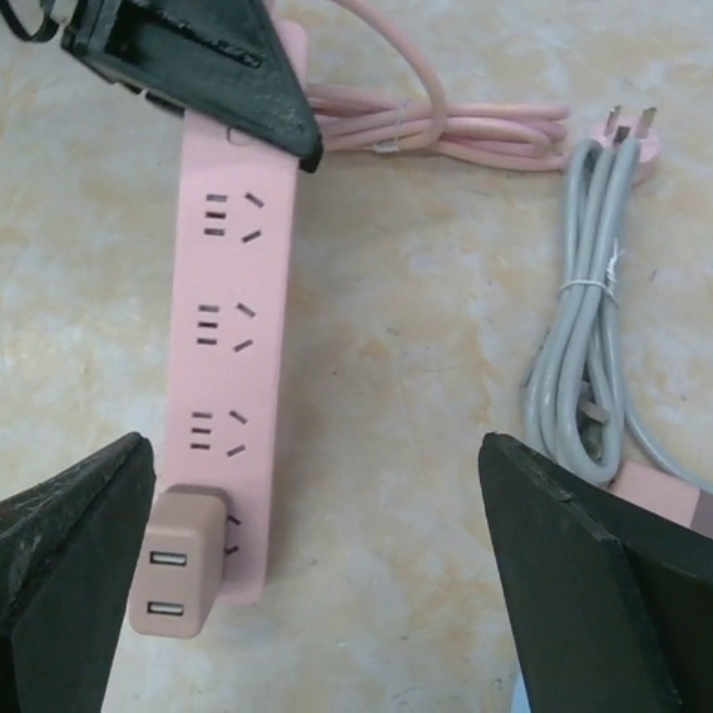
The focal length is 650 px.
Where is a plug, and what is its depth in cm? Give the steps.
Pixel: (618, 127)
Endpoints: (611, 110), (657, 158)
Apparent size = √((657 - 611)² + (158 - 110)²) = 66 px
Real size ≈ 3.5 cm
Depth = focal length × real size / apparent size = 650 × 3.5 / 66 = 34.5 cm
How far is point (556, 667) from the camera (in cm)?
10.2
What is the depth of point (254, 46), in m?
0.226
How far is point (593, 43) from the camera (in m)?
0.387
